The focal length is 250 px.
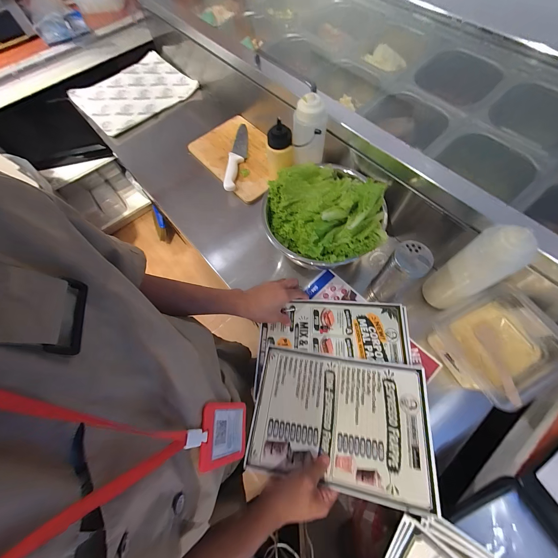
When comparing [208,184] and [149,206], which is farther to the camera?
[208,184]

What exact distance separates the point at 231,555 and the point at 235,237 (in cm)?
203.4

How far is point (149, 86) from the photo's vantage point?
909 millimetres

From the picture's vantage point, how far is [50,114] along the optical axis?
1.18 metres

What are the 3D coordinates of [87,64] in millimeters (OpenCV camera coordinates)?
(-763, -856, 1010)

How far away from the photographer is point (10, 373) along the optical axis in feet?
0.52

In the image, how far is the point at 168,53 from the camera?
100.3 cm

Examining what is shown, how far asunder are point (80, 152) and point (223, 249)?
1.15m

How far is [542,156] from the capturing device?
455 mm

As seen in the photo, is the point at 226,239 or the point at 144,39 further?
the point at 226,239

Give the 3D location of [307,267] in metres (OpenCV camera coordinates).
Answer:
(0.065, -0.027, 0.570)

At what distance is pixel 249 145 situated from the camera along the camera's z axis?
0.76m

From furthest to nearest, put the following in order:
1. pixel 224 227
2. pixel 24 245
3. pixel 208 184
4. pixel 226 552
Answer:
pixel 224 227 > pixel 208 184 > pixel 226 552 > pixel 24 245

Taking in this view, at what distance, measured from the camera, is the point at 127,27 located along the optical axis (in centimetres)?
103.3

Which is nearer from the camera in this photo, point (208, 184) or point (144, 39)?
point (144, 39)

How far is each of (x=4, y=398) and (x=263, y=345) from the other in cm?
40.1

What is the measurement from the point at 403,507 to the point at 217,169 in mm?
817

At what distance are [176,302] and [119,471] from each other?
27.5cm

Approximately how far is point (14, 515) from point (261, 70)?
0.79 m

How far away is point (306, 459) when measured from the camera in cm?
43.0

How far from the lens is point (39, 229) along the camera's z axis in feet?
0.64

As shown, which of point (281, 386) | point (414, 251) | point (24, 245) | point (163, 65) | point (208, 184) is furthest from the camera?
point (208, 184)

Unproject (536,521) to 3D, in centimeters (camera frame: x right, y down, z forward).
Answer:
(32.4, 30.5, 31.8)
